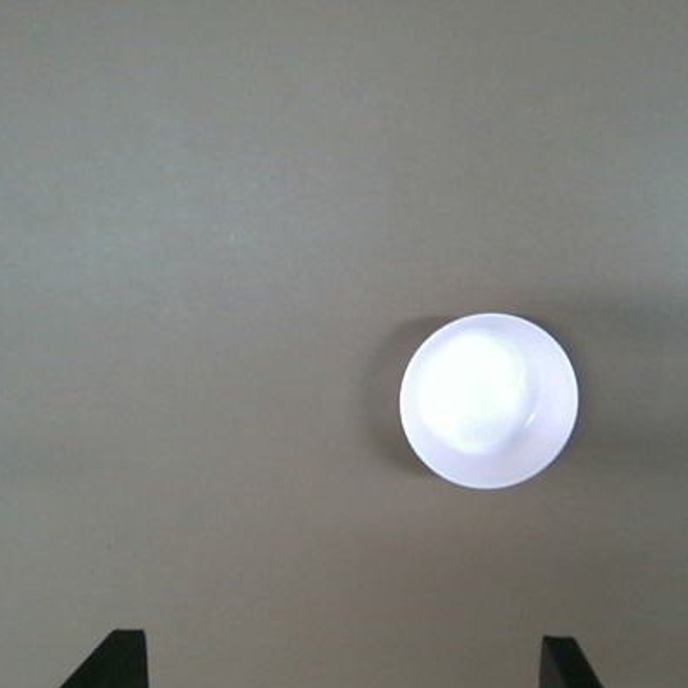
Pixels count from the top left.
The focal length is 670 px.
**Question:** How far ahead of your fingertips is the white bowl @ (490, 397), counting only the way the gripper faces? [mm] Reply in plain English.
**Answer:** Along the gripper's pointing direction, the white bowl @ (490, 397) lies ahead of the fingertips by 328 mm.

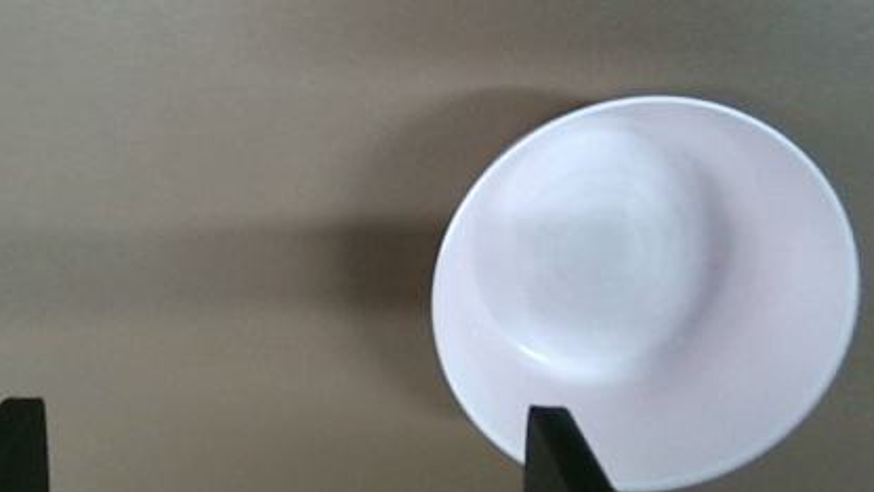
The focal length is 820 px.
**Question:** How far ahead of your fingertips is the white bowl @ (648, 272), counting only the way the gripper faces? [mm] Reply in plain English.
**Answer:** Along the gripper's pointing direction, the white bowl @ (648, 272) lies ahead of the fingertips by 105 mm.

